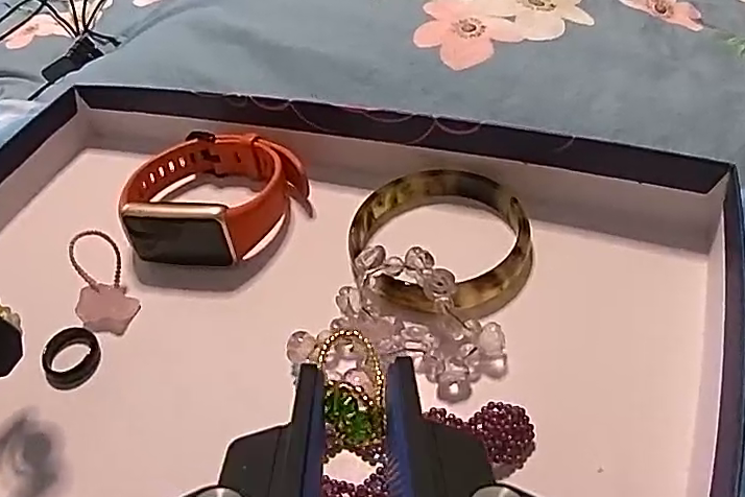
Where along the depth axis is the green gem charm at <355, 419>, counting from the camera?
Answer:
170 millimetres
how wide would u say the orange watch at <169, 231> is
Answer:
73 millimetres
Distance of the orange watch at <169, 231> from the lens?
Answer:
218 millimetres
What's the range from the camera to the tray at <627, 325>?
Answer:
181 millimetres
